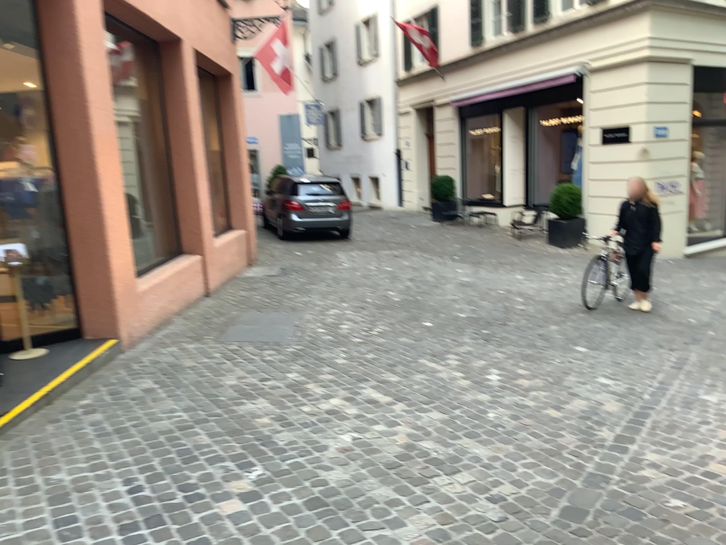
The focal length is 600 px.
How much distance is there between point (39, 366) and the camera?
4.18 m

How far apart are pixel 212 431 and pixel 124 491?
726mm

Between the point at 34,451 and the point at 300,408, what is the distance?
4.79ft

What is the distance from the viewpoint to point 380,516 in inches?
97.8

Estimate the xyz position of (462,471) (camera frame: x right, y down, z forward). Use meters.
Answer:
(0.52, 0.97, 2.94)

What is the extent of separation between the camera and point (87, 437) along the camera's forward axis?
10.5ft

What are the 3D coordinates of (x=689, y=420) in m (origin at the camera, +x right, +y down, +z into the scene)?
(2.02, 0.90, 3.65)

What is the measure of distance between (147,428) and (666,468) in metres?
2.74

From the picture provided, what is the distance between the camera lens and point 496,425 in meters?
3.54

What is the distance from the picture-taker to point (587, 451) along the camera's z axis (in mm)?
3207

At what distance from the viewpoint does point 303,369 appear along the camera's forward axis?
4559 mm

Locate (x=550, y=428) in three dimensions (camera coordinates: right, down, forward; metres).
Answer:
(1.13, 0.91, 3.52)

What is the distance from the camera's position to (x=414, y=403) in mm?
3885

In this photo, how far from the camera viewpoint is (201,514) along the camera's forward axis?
97.4 inches

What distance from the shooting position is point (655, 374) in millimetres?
4609
